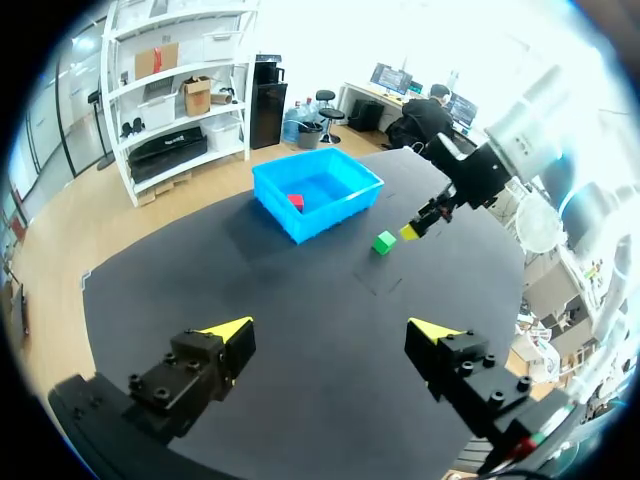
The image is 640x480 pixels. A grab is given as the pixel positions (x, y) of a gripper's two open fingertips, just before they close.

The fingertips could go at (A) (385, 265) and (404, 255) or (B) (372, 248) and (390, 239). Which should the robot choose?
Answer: B

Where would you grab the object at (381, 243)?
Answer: [[367, 234], [396, 259]]

